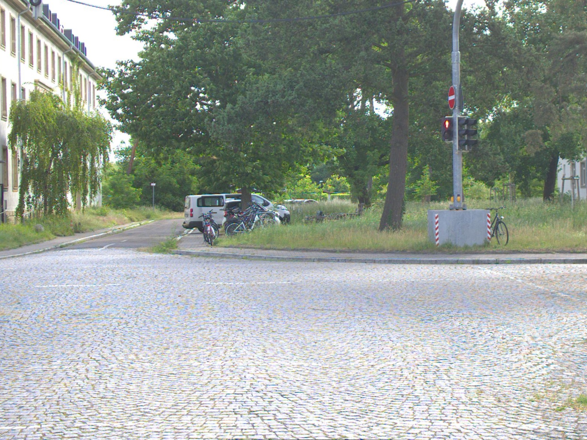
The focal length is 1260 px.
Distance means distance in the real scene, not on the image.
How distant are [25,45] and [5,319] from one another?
171 ft

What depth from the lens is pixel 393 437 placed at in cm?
805

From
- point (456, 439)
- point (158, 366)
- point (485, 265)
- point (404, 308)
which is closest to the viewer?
point (456, 439)

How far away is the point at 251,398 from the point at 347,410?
87 cm

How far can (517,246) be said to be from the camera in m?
31.5

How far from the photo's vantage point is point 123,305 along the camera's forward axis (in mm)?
17865

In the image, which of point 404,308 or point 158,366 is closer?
point 158,366

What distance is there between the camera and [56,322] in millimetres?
15565

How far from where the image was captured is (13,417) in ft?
29.1

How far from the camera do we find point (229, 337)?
44.9 ft

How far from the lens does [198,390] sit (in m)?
9.87

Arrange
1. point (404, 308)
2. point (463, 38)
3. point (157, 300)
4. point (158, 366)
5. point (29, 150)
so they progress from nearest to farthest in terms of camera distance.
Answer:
point (158, 366) → point (404, 308) → point (157, 300) → point (463, 38) → point (29, 150)

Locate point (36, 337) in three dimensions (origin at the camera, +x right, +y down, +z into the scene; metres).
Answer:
(-2.83, 1.29, 13.88)

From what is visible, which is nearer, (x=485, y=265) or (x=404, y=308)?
(x=404, y=308)

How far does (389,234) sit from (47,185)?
28138 millimetres

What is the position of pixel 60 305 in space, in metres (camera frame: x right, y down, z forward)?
(-3.35, 1.22, 18.12)

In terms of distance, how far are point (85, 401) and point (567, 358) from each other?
195 inches

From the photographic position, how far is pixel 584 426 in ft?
28.4

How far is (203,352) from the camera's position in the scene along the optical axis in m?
12.2

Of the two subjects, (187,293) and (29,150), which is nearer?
(187,293)

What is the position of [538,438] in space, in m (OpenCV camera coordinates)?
(1.60, 1.42, 8.20)

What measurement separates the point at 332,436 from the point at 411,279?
14.6 meters

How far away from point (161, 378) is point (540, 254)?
69.3 feet
